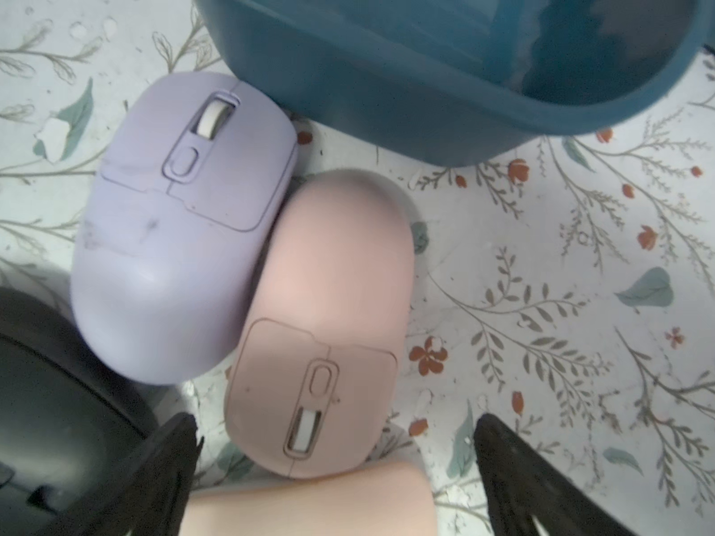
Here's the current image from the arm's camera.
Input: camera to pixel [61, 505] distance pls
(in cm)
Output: Close to 8.9 cm.
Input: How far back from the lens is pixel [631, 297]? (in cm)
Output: Close to 16.5 cm.
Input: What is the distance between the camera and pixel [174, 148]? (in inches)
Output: Approximately 3.6 in.
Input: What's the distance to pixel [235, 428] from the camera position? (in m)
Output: I'd estimate 0.100 m.
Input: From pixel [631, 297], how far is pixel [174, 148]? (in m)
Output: They're about 0.217 m apart.
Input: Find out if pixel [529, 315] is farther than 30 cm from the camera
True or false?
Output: false
